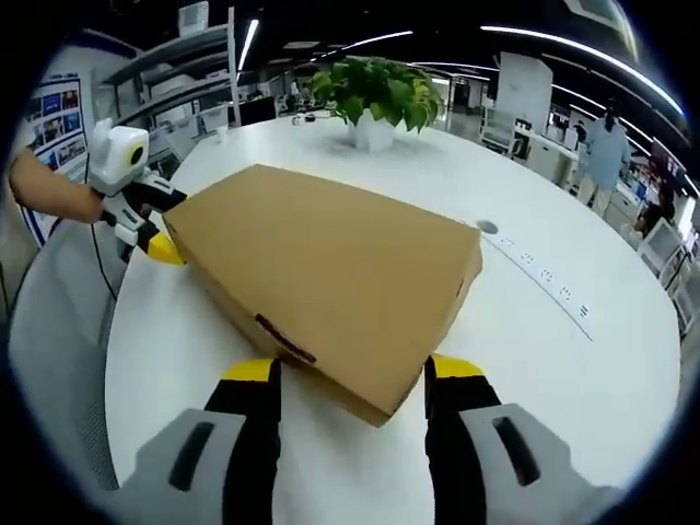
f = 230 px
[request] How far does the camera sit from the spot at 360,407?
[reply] 0.091 meters
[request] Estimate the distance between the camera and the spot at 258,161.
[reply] 0.599 meters
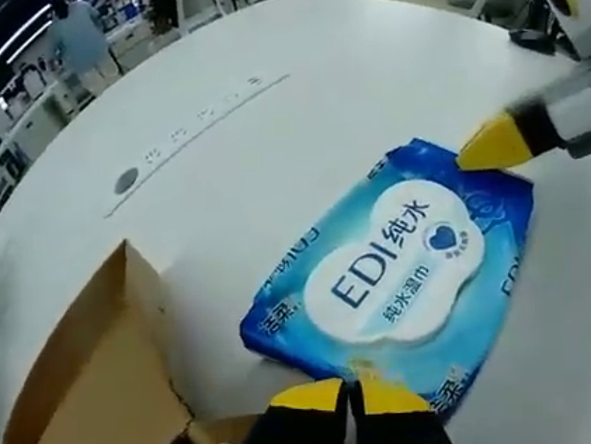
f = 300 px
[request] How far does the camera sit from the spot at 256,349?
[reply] 0.146 meters
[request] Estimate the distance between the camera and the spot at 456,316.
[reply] 0.121 meters
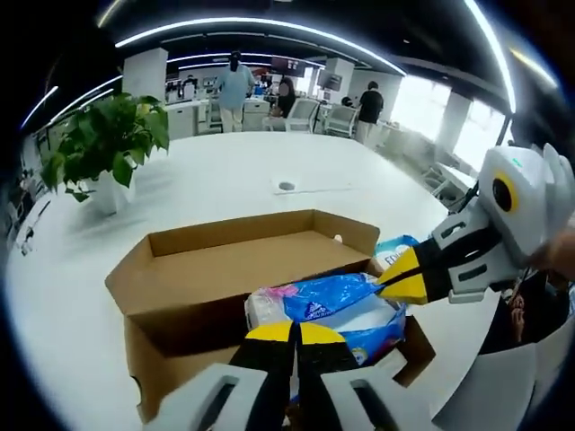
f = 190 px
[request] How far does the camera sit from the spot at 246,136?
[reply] 0.792 meters
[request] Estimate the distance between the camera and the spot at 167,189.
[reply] 0.408 meters
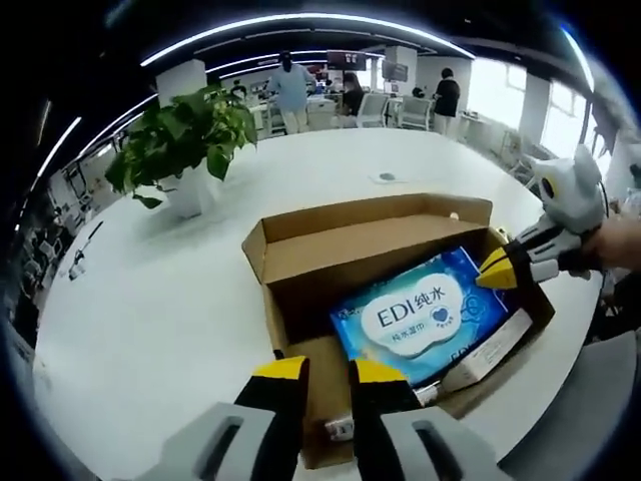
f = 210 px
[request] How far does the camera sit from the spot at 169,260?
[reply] 0.329 meters
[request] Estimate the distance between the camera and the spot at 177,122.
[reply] 0.225 meters
